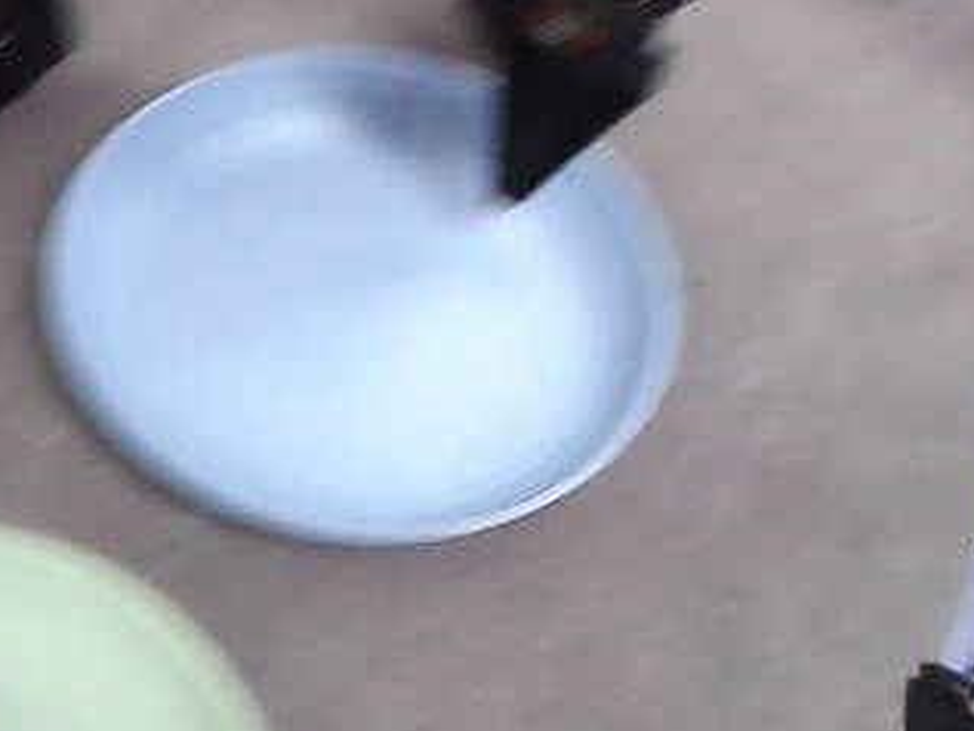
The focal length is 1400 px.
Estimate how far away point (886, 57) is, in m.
0.57
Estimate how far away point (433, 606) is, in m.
0.42
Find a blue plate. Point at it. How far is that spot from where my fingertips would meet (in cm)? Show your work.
Where the fingertips would meet: pixel (439, 719), depth ≈ 13.3 cm
Blue plate: pixel (303, 313), depth ≈ 46.9 cm
Forward = object depth - fingertip depth = 46.9 - 13.3 = 33.6 cm
Right of the fingertips ≈ -4.6 cm
Down from the fingertips ≈ -6.9 cm
Straight-line distance = sqrt(forward^2 + right^2 + down^2) = sqrt(33.6^2 + (-4.6)^2 + (-6.9)^2) = 34.6 cm
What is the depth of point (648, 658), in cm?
42.0
